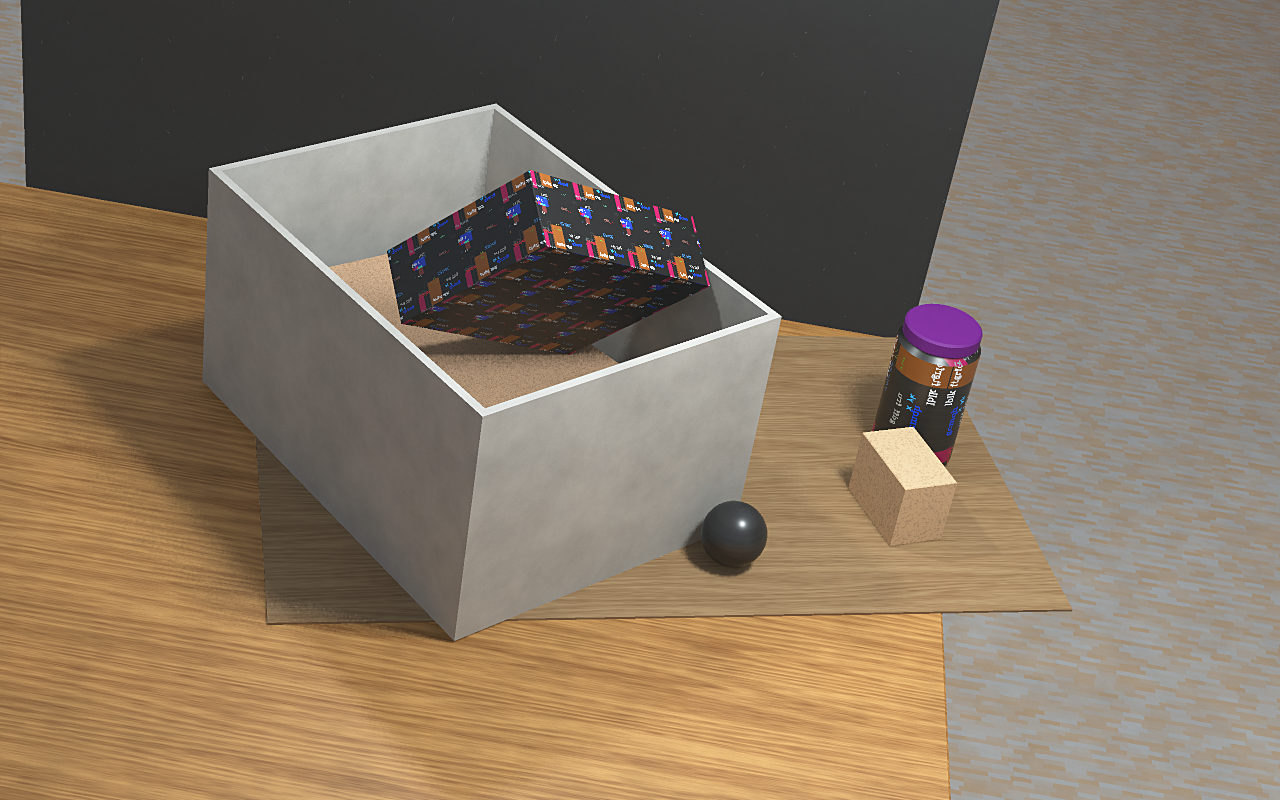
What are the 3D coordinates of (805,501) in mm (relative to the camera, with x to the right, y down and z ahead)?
(149, 91, 1829)

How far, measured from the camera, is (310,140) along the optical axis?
2.257 metres

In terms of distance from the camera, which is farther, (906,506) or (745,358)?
(906,506)

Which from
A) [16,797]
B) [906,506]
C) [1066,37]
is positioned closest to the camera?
[16,797]

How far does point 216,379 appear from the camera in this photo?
1.820 meters

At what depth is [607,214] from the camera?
1.616 meters

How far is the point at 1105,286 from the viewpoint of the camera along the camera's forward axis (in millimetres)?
3644

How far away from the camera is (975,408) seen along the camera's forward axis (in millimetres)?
3256

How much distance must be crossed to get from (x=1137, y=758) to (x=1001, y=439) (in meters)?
0.692

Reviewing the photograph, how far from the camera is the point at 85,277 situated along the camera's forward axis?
1.957 meters

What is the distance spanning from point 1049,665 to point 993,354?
771 millimetres

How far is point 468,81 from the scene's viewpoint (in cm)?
219.8

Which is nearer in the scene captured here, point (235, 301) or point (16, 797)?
point (16, 797)

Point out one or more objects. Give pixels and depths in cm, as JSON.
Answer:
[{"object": "box", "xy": [546, 265], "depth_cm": 157.3}]

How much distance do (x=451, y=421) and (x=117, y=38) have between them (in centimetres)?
90.5

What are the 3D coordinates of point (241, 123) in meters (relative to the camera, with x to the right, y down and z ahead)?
(-0.441, -0.306, 2.253)

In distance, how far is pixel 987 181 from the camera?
3.912m

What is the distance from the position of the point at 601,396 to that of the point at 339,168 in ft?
1.288
